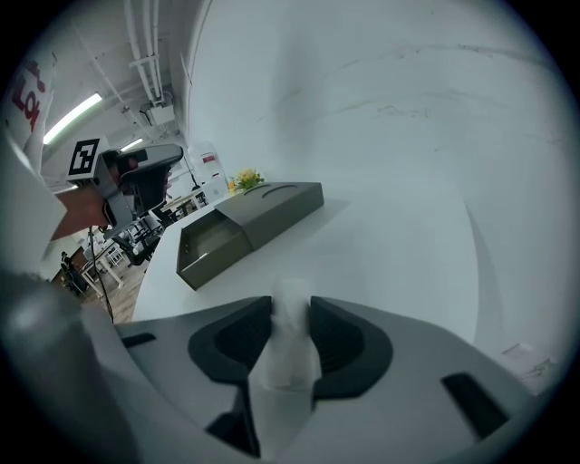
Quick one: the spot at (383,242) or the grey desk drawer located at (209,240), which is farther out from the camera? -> grey desk drawer located at (209,240)
